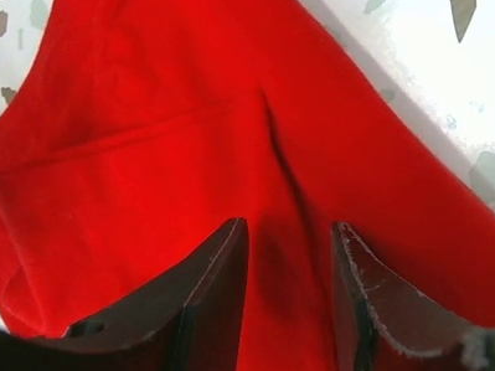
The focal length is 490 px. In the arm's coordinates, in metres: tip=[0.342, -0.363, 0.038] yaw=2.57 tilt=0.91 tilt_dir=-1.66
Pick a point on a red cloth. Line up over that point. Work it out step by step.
Red cloth: pixel (187, 102)
Going straight down, the gripper lands at: (302, 225)
Gap right in the picture ≈ -0.056 m
Gap up in the picture ≈ 0.040 m
Picture right, in the arm's axes = (cos(yaw), sin(yaw)) = (cos(2.57), sin(2.57)) = (-0.841, 0.541)
Picture up, in the arm's axes = (-sin(yaw), cos(yaw)) = (-0.541, -0.841)
Move = gap right * picture right + gap up * picture up = -0.056 * (-0.841, 0.541) + 0.040 * (-0.541, -0.841) = (0.025, -0.064) m
New position = tip + move = (0.342, -0.363) + (0.025, -0.064) = (0.367, -0.427) m
Length of the move = sqrt(0.025^2 + (-0.064)^2) = 0.069 m
Lined up to begin with (within 0.02 m)? 0.069 >= 0.02, so no
